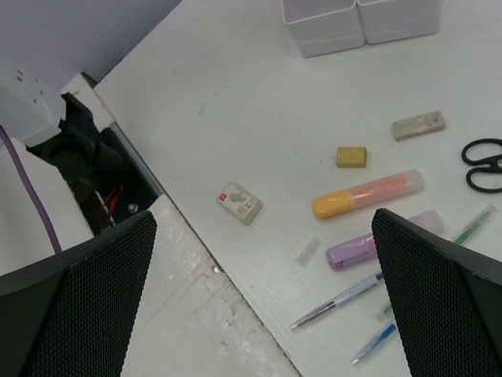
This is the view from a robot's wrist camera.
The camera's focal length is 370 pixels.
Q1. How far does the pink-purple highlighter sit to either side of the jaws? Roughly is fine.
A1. 4 in right

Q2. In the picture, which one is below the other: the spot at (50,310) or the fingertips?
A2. the spot at (50,310)

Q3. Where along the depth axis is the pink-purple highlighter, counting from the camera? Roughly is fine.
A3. 15 in

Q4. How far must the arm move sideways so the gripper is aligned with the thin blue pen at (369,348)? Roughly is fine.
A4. 4 in right

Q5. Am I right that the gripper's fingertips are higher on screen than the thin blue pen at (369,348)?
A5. yes

